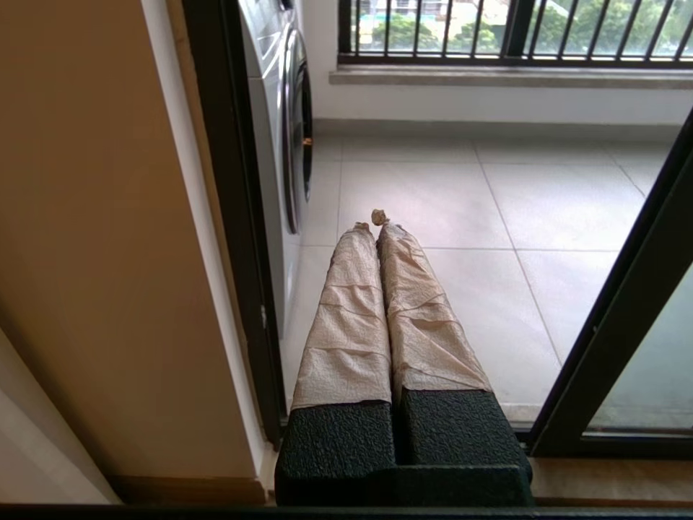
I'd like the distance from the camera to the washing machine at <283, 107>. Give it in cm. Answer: Roughly 92.8 centimeters
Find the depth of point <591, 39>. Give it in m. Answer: Roughly 2.012 meters
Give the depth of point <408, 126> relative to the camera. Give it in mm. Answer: Roughly 2153 millimeters
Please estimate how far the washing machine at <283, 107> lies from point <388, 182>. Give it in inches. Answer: Roughly 38.8 inches
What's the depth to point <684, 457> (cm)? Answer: Roughly 99.9 centimeters
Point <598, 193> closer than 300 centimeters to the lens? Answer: Yep
